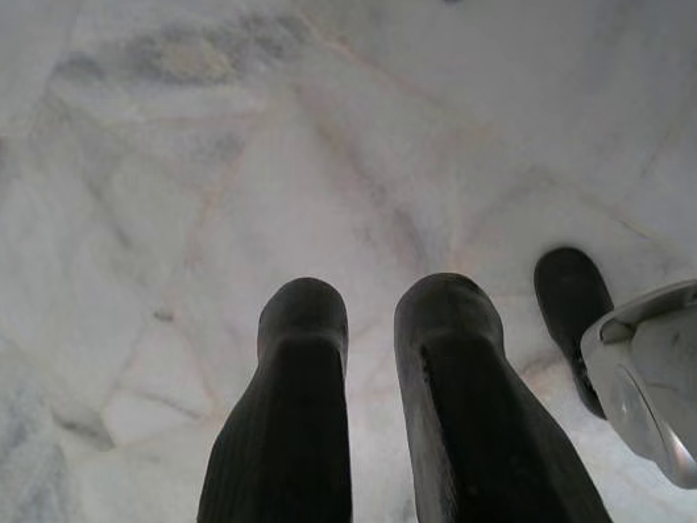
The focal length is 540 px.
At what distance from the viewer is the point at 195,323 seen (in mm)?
711

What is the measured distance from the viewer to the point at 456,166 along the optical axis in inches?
23.86

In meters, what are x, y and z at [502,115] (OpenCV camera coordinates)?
(0.165, -0.156, 0.590)

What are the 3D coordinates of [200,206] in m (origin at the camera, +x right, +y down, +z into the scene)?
(-0.190, -0.071, 0.695)

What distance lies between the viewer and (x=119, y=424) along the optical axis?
0.760 meters

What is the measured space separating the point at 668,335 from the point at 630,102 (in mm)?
376

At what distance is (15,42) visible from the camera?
2.514 ft

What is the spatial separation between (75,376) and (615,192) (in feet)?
2.455

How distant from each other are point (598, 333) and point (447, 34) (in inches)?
14.04

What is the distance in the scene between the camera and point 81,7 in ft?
2.383

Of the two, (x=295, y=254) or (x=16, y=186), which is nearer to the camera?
(x=295, y=254)

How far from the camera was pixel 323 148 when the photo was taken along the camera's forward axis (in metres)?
0.645

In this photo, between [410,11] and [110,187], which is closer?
[410,11]

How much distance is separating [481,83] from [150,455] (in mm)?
651

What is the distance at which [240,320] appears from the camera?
0.693 m

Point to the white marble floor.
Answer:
(170, 165)

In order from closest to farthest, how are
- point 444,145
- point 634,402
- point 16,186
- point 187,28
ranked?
1. point 634,402
2. point 444,145
3. point 187,28
4. point 16,186

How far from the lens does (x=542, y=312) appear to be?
0.586 m
